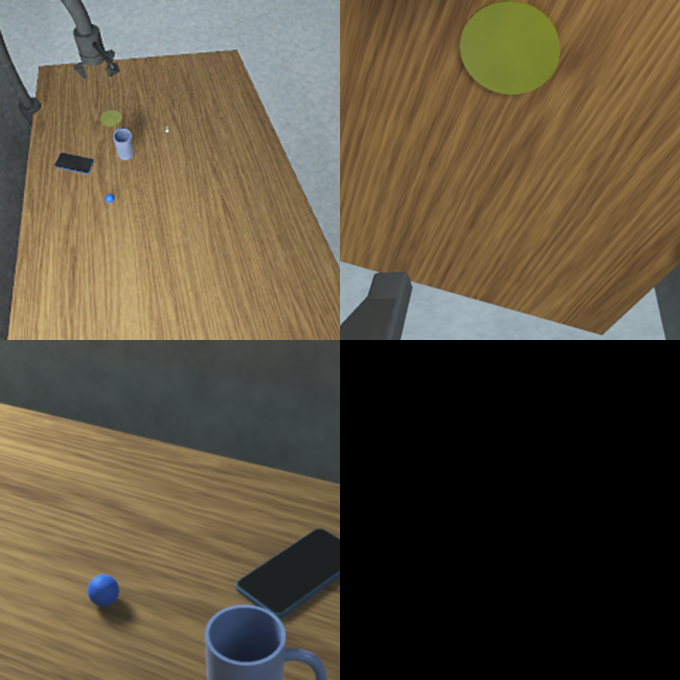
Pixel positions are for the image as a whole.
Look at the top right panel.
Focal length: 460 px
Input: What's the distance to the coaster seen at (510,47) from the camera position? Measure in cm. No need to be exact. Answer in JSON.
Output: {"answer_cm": 42}
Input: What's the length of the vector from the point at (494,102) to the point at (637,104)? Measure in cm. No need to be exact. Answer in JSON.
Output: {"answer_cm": 14}
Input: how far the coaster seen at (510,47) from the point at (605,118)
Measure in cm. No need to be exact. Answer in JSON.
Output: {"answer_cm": 12}
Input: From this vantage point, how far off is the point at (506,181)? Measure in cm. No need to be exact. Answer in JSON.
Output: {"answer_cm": 53}
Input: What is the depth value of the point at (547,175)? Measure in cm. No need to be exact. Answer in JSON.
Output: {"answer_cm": 52}
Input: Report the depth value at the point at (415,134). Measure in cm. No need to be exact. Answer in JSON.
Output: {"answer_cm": 50}
